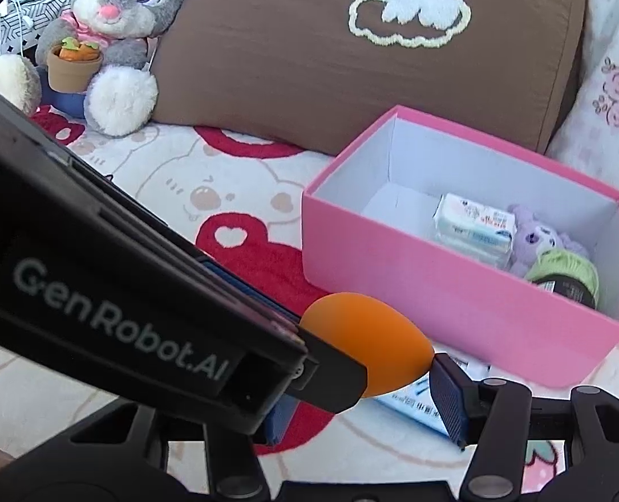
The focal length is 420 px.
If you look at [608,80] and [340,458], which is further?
[608,80]

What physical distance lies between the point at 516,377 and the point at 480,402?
292mm

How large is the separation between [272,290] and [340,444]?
166 mm

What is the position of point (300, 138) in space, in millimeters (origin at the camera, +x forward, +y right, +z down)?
(580, -14, -156)

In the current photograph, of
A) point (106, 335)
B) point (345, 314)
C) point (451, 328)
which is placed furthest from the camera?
point (451, 328)

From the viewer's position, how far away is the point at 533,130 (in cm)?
42.7

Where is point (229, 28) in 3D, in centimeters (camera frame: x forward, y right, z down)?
(56.3, -12.7, -33.0)

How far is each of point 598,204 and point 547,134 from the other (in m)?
0.11

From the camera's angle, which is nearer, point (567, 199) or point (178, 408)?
point (178, 408)

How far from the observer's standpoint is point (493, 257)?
408 mm

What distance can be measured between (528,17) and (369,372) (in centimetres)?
43.6

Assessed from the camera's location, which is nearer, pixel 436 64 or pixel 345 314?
pixel 345 314

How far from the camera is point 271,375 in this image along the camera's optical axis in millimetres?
63

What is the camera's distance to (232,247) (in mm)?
460

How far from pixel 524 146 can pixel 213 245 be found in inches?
14.64

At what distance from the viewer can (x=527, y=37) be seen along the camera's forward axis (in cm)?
38.0

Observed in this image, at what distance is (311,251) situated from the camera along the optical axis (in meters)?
0.39

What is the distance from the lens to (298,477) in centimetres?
28.4

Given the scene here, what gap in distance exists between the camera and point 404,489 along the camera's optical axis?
0.05 metres

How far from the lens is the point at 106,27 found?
554 mm

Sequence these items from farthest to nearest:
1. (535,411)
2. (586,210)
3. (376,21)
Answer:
1. (376,21)
2. (586,210)
3. (535,411)

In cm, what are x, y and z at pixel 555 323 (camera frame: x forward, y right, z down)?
(28.2, 18.6, 5.5)

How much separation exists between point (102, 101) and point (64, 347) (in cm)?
66.5
